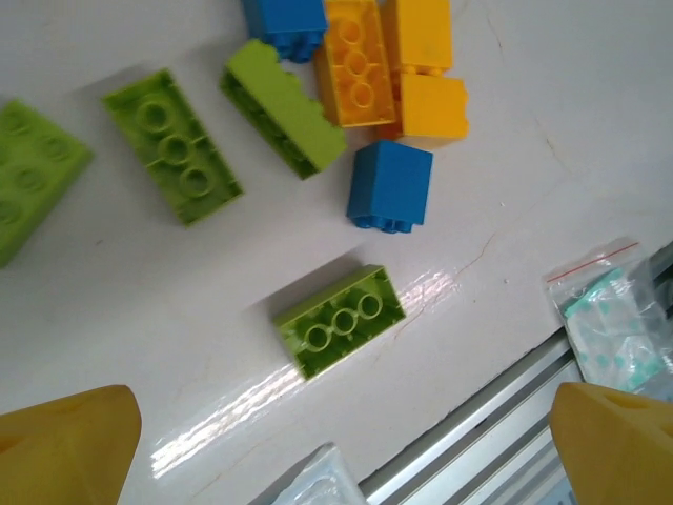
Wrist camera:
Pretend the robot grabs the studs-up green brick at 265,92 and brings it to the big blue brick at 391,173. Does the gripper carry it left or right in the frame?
Right.
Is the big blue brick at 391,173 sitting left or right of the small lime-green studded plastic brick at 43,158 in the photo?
Right.
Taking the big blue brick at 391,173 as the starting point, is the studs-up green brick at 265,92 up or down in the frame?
Up.
